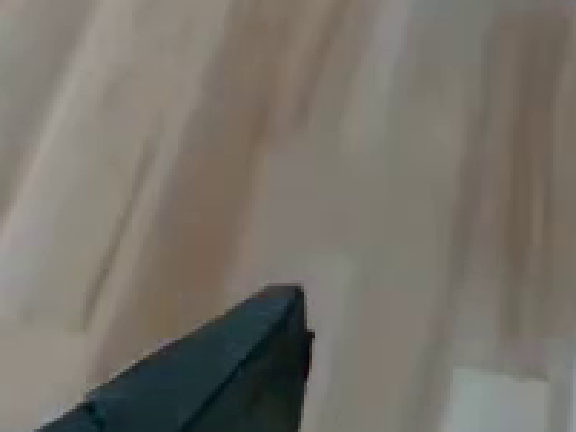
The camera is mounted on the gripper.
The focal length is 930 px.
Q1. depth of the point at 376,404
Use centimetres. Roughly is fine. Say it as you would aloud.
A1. Thirty-three centimetres.

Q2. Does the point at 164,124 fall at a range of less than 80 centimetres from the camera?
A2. Yes.

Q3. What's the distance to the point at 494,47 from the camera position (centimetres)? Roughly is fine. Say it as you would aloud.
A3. Thirty-nine centimetres.

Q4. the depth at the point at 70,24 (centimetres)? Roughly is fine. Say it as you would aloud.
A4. Forty-two centimetres.

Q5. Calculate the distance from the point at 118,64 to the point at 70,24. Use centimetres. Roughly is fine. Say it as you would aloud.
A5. Three centimetres.

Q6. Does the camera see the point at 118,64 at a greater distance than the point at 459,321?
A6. Yes.

